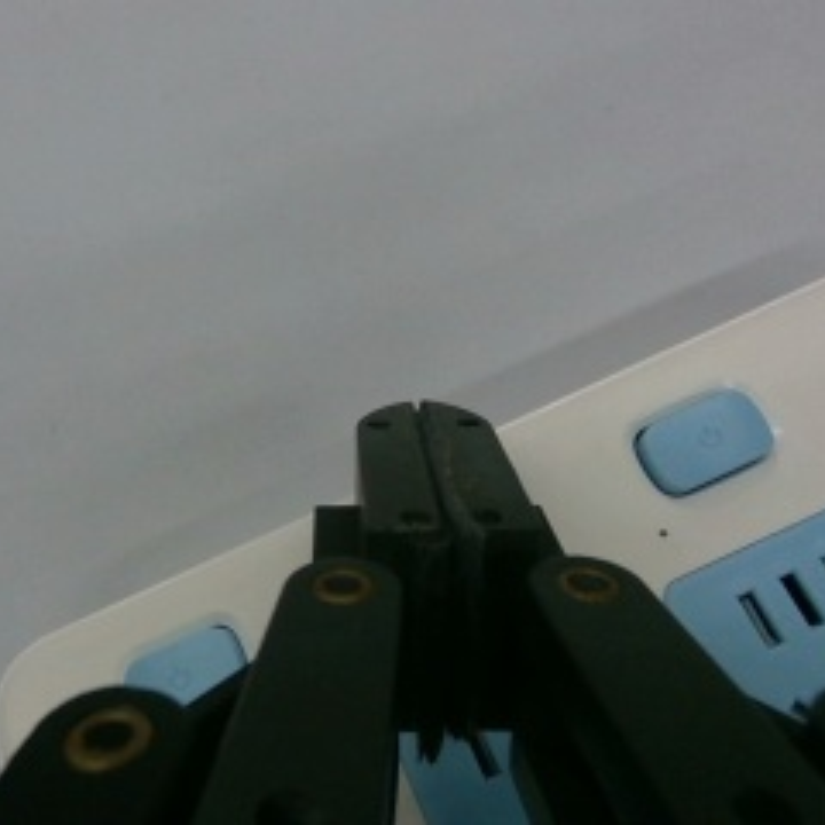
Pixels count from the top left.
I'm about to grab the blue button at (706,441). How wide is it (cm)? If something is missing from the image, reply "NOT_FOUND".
The blue button at (706,441) is roughly 1.2 centimeters across.
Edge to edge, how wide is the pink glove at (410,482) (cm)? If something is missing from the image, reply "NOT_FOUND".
NOT_FOUND
